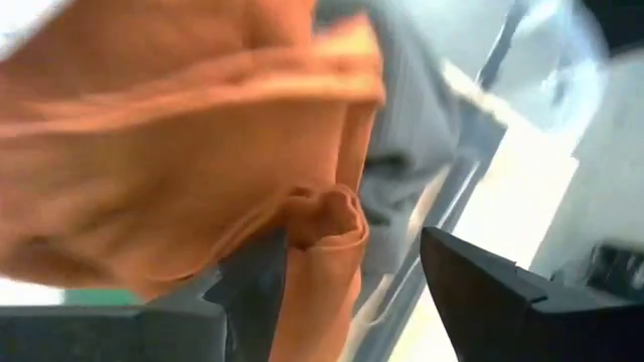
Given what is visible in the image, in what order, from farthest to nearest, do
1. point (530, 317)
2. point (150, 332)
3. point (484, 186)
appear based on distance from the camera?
point (484, 186) → point (530, 317) → point (150, 332)

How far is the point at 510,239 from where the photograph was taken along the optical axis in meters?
0.336

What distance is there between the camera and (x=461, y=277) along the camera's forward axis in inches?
3.16

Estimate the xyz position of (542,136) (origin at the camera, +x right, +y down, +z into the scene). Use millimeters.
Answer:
(236, -51, 350)

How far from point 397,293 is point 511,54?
0.272 m

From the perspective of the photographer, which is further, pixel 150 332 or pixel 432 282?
pixel 432 282

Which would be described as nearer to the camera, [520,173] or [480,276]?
[480,276]

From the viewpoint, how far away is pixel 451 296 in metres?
0.086

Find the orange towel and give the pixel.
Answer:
[322, 217]

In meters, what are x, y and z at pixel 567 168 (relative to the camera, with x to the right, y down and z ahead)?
(0.268, -0.016, 0.358)

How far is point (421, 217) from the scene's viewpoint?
0.990 ft

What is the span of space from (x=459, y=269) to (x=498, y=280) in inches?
0.57

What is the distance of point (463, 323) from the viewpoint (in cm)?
8.0

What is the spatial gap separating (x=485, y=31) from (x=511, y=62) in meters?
0.044

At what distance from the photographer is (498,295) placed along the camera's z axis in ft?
0.218

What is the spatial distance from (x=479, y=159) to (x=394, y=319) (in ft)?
0.570

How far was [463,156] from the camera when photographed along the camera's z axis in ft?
1.019

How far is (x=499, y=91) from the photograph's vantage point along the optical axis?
13.07 inches
